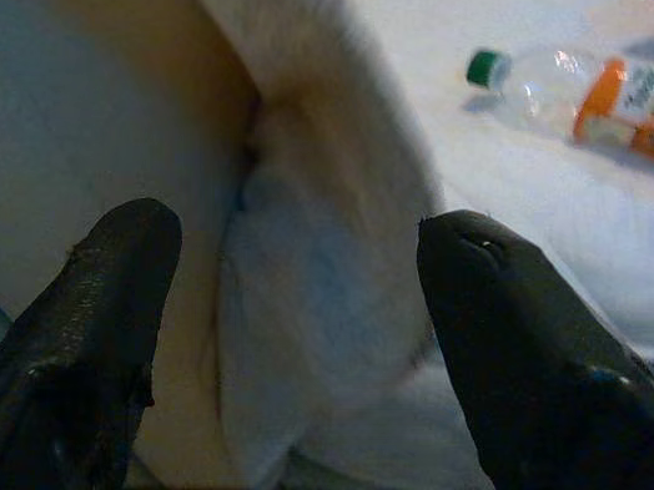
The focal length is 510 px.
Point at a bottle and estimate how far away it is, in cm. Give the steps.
Pixel: (573, 104)
Opposite edges: (555, 137), (572, 48)
Size in the image = √((572 − 555)² + (137 − 48)²) = 91 px
Real size ≈ 6.9 cm
Depth = focal length × real size / size in the image = 510 × 6.9 / 91 = 38.7 cm
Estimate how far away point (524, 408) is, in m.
0.066
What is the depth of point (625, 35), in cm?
44.2
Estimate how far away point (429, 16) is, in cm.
55.4
